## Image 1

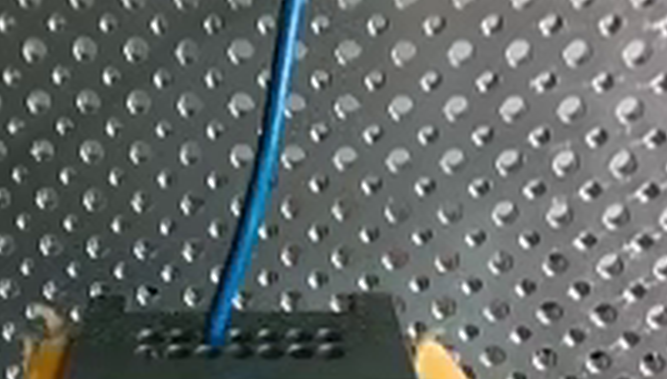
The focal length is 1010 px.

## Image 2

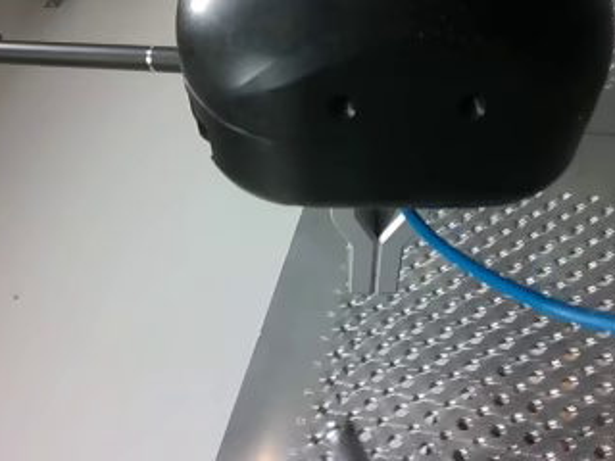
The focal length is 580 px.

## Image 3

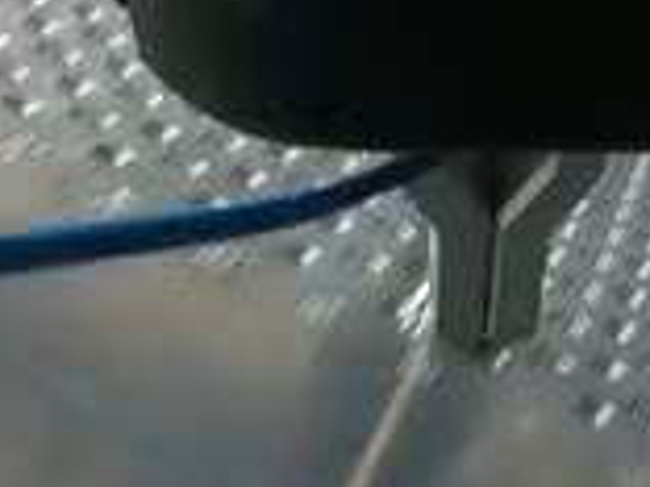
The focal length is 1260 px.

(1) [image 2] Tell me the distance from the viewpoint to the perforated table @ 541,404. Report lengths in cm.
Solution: 36cm.
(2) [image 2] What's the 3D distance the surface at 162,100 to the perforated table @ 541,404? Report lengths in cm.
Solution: 46cm.
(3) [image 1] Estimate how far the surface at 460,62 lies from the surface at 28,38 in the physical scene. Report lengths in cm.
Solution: 16cm.
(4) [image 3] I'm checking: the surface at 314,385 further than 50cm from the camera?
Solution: No.
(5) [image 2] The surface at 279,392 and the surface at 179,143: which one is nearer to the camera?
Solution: The surface at 279,392.
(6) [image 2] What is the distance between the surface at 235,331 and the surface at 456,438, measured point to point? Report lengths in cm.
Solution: 17cm.
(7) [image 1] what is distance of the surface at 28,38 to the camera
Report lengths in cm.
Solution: 38cm.
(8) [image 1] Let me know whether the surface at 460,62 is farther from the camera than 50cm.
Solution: No.
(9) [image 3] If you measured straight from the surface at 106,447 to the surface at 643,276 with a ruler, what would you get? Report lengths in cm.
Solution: 16cm.
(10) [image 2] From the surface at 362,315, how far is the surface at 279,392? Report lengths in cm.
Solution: 8cm.
